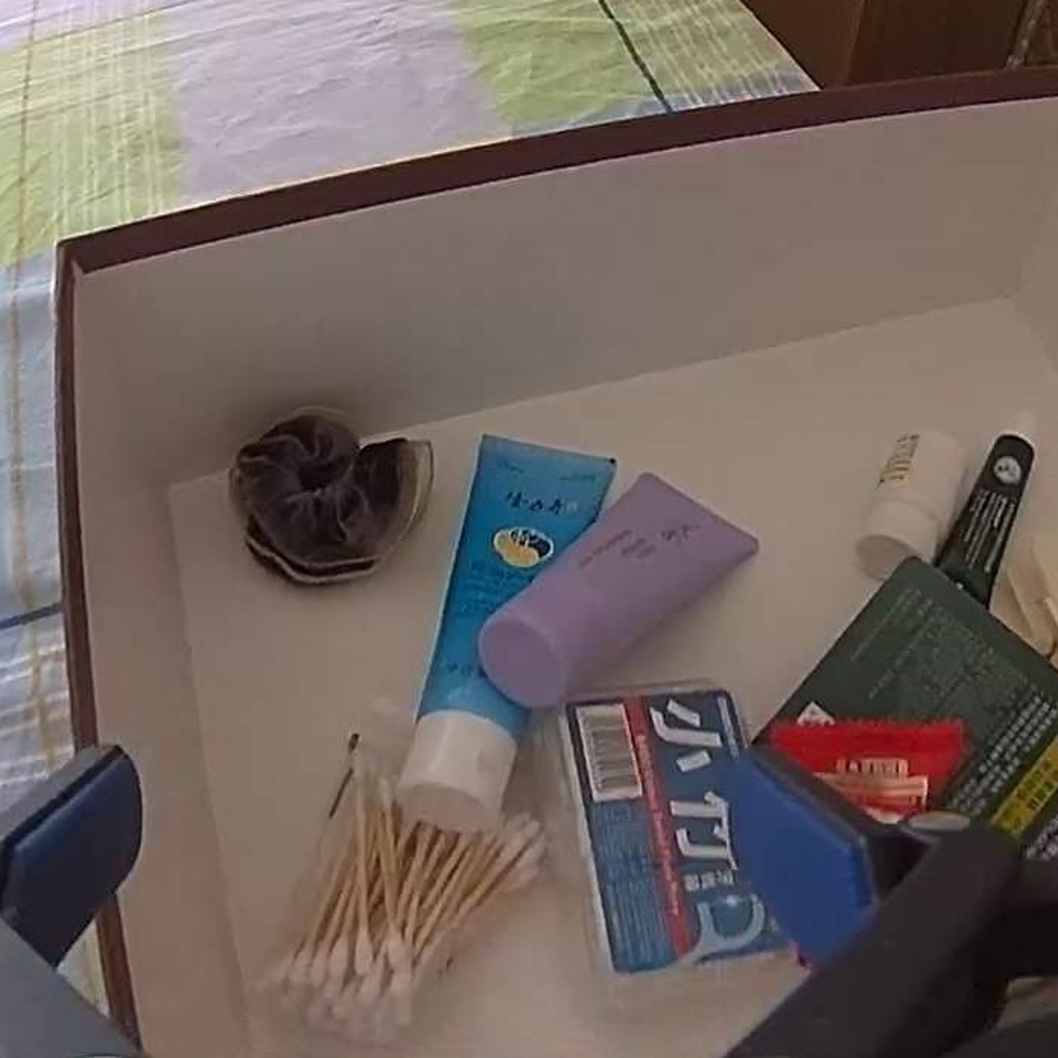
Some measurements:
Question: Does the purple tube at <613, 593> sit sideways between the green packet at <993, 722> and the image's left edge?
A. yes
B. no
Answer: A

Question: If the camera photo were rotated 180 degrees, which side of the purple tube at <613, 593> would the white bottle at <909, 502> appear on: right or left?
A. left
B. right
Answer: A

Question: Claim one: the dark green tube at <993, 509> sits left of the dark scrunchie. Claim two: the dark green tube at <993, 509> sits right of the dark scrunchie. Which claim is true, the second claim or the first claim?
A. the second claim
B. the first claim
Answer: A

